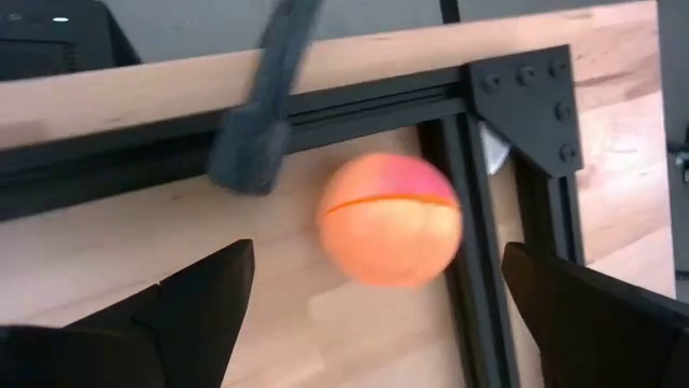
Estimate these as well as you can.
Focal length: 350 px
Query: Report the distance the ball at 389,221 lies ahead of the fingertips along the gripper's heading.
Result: about 10 millimetres
